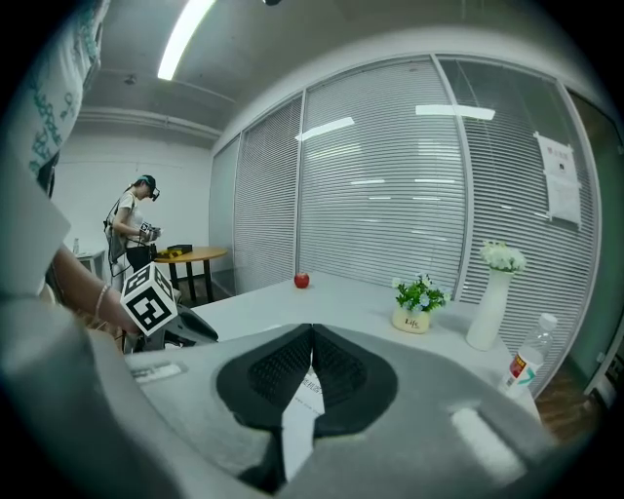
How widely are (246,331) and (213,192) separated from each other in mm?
2743

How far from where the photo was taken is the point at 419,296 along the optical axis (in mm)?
363

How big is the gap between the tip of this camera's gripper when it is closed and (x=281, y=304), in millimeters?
502

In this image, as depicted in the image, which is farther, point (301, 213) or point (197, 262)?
point (197, 262)

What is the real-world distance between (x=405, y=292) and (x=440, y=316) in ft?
0.903

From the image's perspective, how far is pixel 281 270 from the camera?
1.328 m

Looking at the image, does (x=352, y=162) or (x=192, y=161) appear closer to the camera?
(x=352, y=162)

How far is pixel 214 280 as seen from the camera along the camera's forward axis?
2453 millimetres

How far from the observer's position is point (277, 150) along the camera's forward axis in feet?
4.128

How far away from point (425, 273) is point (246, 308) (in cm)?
90.2

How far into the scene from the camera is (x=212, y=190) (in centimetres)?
226.2

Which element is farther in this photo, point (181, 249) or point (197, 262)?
point (197, 262)

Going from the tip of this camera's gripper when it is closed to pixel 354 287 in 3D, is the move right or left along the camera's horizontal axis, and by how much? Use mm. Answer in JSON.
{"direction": "right", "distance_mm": 245}

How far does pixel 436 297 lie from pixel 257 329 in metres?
0.541

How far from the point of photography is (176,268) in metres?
2.268

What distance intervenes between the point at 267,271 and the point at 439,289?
1381 mm

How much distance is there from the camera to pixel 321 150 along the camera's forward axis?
3.275 ft

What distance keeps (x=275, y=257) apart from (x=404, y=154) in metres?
1.282

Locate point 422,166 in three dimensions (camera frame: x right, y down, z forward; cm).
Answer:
(62.0, -47.2, 64.0)

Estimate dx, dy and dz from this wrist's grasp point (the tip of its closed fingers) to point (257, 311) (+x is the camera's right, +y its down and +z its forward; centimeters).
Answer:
(-19.1, 17.1, 39.2)

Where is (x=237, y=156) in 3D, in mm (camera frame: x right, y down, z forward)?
(-1013, -1281, 1673)

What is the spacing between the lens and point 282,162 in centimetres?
122.8

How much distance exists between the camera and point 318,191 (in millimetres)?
1047

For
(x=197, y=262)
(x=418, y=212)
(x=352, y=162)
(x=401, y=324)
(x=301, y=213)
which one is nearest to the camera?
(x=401, y=324)

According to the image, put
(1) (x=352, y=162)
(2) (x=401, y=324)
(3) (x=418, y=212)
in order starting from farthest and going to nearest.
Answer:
(1) (x=352, y=162) → (3) (x=418, y=212) → (2) (x=401, y=324)

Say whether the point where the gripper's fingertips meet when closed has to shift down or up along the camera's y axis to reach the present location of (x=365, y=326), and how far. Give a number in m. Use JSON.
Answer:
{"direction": "down", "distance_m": 0.196}

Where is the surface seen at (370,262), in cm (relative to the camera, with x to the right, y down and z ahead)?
(36.7, 7.6, 87.3)
